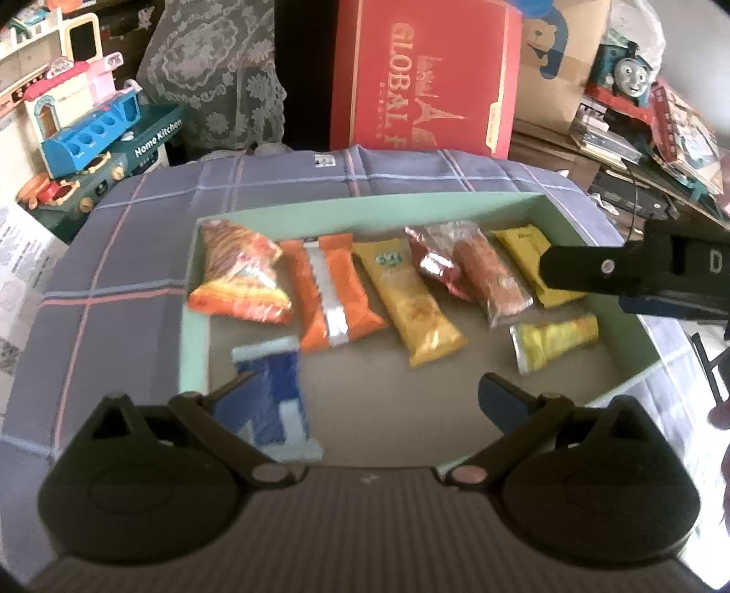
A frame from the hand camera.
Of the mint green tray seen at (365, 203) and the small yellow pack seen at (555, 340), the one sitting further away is the mint green tray.
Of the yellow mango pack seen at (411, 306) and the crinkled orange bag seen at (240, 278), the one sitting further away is the yellow mango pack.
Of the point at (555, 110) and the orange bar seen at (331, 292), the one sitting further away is the point at (555, 110).
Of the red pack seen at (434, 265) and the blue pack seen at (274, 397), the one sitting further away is the red pack.
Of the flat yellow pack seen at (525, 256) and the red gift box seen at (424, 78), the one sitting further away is the red gift box.
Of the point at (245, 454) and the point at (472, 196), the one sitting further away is the point at (472, 196).
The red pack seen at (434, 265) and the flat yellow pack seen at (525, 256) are 113 mm apart.
